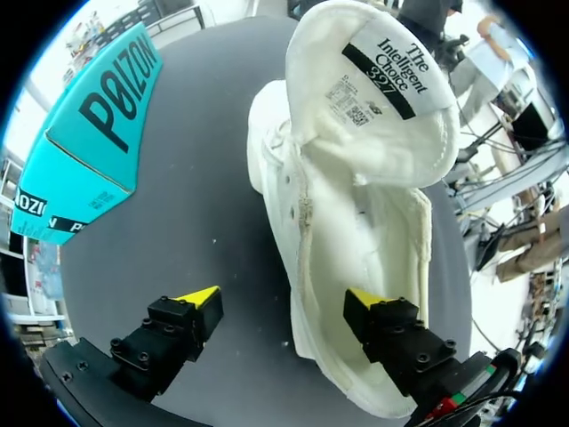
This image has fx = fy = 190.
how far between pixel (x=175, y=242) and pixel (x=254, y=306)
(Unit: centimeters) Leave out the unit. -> 10.3
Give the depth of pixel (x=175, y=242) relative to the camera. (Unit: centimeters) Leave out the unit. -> 17.1
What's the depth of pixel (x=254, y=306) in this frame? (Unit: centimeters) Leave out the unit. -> 15.8
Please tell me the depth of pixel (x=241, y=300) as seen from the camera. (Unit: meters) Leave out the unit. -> 0.159
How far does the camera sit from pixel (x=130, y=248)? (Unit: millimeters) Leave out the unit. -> 168
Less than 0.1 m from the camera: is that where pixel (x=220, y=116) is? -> no
